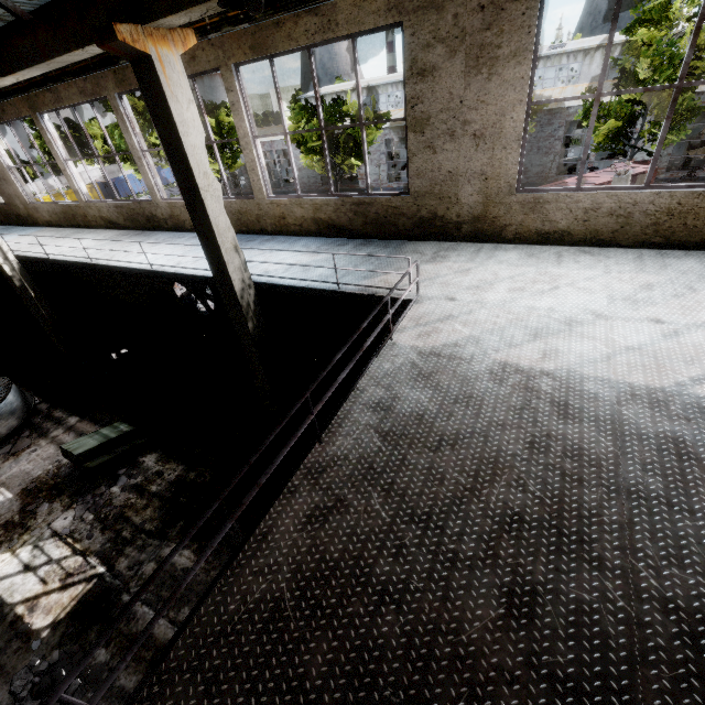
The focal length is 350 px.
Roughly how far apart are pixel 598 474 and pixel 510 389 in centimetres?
110

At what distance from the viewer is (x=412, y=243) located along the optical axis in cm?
752

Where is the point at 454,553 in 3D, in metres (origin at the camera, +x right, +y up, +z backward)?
(0.72, -1.42, -2.49)

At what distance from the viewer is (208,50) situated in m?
7.30

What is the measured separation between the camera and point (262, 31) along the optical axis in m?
6.64

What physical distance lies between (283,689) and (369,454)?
1686 millimetres

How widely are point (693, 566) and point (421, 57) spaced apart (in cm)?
722

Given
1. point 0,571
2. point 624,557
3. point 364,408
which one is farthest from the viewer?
point 0,571

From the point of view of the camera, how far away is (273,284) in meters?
6.81

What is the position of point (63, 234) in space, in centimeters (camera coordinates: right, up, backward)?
(-1072, 439, -1307)

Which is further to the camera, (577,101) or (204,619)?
(577,101)

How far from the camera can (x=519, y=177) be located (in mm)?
6180

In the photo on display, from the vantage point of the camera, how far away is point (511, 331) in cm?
454

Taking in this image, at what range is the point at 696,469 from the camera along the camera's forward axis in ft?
9.03

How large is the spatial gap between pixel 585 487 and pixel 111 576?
26.9 feet

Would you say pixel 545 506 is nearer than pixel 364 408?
Yes

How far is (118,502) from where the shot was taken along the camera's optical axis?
8055 mm

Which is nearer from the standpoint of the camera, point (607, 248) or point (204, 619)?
point (204, 619)

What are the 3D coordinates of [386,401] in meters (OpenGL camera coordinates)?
(0.36, -0.53, -3.81)

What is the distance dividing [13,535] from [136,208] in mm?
9337

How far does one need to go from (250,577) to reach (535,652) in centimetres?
186

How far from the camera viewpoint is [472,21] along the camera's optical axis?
5.26 m

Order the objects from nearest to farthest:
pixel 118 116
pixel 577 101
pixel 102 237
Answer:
pixel 118 116 → pixel 102 237 → pixel 577 101
